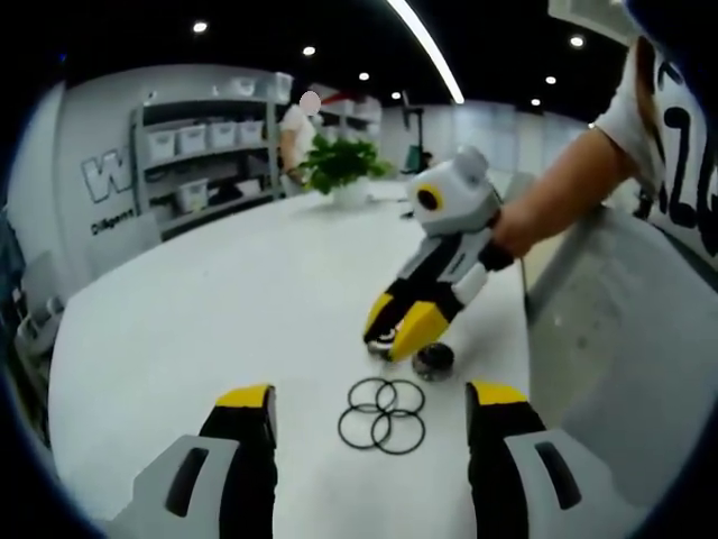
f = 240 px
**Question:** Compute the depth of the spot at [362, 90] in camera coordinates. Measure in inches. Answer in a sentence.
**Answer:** The distance between the lens and the spot at [362, 90] is 151.0 in.

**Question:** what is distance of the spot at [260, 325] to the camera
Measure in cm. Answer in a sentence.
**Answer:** In camera coordinates, the spot at [260, 325] has a depth of 29.1 cm.

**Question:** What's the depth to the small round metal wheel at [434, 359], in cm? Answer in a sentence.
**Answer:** The range from the camera to the small round metal wheel at [434, 359] is 20.9 cm.

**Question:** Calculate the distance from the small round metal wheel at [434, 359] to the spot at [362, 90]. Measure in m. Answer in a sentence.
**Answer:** distance from the small round metal wheel at [434, 359] to the spot at [362, 90] is roughly 5.326 m

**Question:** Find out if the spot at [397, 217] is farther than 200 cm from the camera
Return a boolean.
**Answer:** false

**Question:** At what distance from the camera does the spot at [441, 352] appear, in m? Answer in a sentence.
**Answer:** From where the picture was taken, the spot at [441, 352] is about 0.217 m away.

